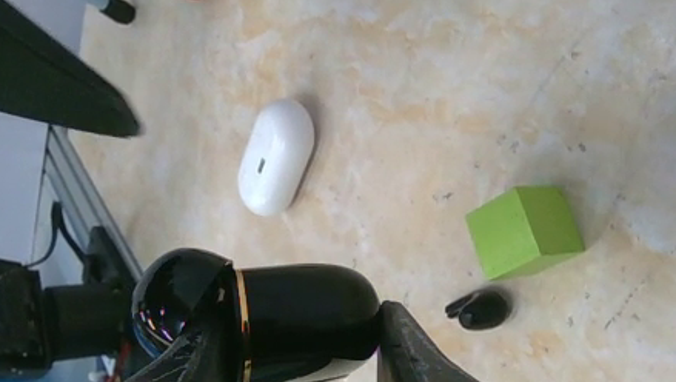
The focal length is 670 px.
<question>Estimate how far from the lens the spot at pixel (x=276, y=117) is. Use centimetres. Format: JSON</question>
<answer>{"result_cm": 34.7}</answer>
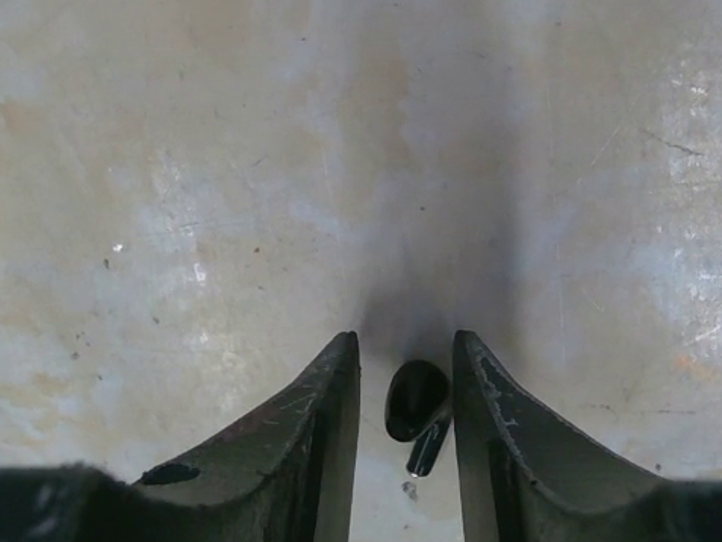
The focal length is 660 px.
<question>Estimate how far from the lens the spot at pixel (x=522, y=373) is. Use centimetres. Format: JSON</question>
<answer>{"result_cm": 14.9}</answer>
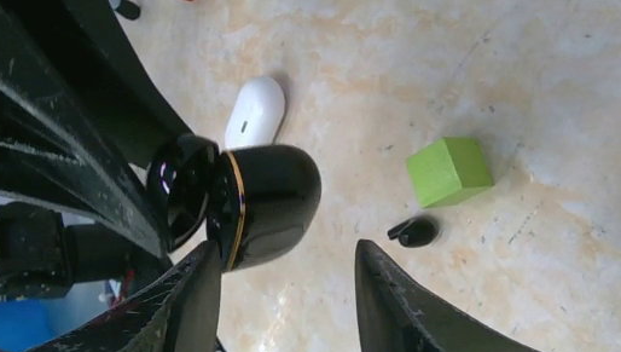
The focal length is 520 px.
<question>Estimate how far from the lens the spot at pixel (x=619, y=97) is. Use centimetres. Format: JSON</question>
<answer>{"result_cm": 20.1}</answer>
